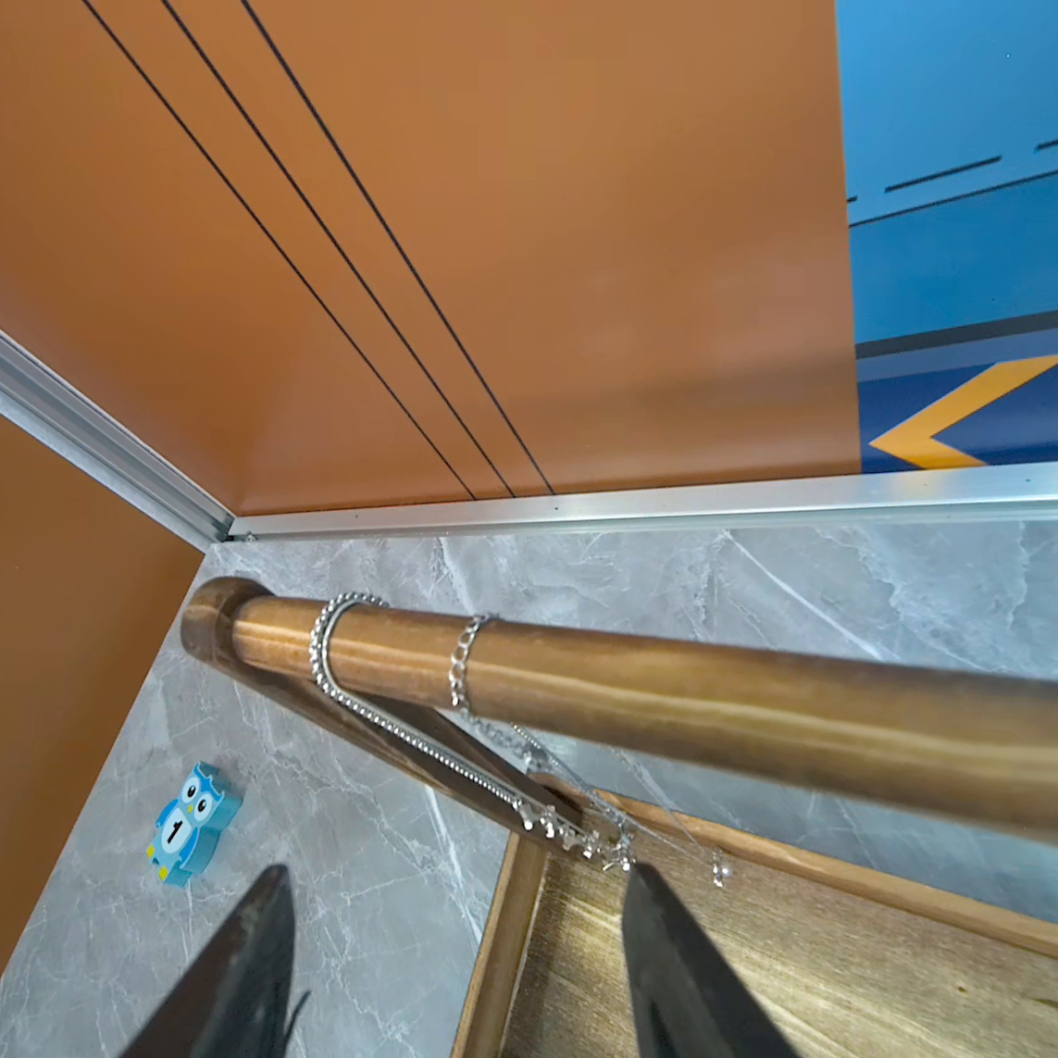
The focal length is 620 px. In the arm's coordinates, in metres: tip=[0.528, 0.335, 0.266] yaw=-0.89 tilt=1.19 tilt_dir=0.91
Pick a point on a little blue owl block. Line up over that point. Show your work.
Little blue owl block: at (190, 823)
Where the gripper would land: (751, 1008)
Offset right in the image ~ -0.357 m
Offset up in the image ~ 0.111 m
Image right, in the arm's axes = (cos(yaw), sin(yaw)) = (cos(-0.89), sin(-0.89)) = (0.629, -0.777)
Image up, in the arm's axes = (-sin(yaw), cos(yaw)) = (0.777, 0.629)
Move = offset right * image right + offset up * image up = -0.357 * (0.629, -0.777) + 0.111 * (0.777, 0.629) = (-0.138, 0.347) m
New position = tip + move = (0.528, 0.335) + (-0.138, 0.347) = (0.390, 0.682) m
Length of the move = sqrt((-0.138)**2 + 0.347**2) = 0.373 m
Already lined up (within 0.02 m)? 0.373 >= 0.02, so no
